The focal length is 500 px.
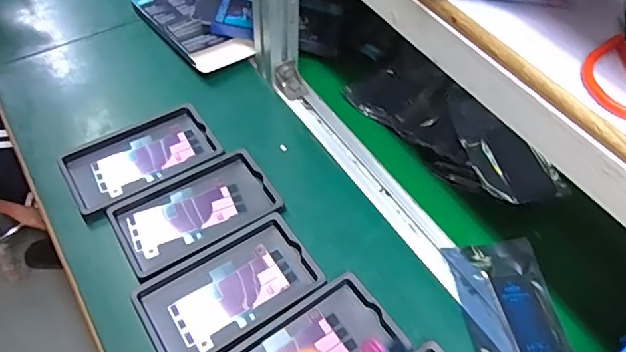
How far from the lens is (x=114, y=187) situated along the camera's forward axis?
53.6 centimetres

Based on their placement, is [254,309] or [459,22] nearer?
[459,22]

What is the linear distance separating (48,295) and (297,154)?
89.8cm

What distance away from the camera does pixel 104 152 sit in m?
0.559

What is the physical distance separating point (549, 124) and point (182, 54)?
451 millimetres

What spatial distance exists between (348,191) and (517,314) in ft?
0.685

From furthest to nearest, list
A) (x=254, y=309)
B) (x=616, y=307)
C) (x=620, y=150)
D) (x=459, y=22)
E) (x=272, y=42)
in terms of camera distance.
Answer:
1. (x=272, y=42)
2. (x=616, y=307)
3. (x=254, y=309)
4. (x=459, y=22)
5. (x=620, y=150)

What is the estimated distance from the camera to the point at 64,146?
22.77 inches

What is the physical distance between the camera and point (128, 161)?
0.559m

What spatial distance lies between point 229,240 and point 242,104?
0.195 metres

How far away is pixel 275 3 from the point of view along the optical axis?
0.546 metres

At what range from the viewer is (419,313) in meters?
0.469

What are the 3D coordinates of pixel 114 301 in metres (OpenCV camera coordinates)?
(-0.181, 0.115, 0.459)

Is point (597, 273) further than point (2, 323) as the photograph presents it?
No

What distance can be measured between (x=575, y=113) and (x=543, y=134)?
38 mm

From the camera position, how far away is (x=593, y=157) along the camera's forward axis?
33.7 centimetres

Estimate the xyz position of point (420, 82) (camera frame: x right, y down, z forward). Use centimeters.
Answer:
(14.0, -12.2, 65.2)

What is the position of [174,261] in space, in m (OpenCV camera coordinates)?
(-0.131, 0.081, 0.477)

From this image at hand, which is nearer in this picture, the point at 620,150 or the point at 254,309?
the point at 620,150

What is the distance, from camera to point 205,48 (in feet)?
2.128

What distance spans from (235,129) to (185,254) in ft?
0.571

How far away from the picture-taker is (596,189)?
341 millimetres

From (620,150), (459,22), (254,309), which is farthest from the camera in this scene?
(254,309)
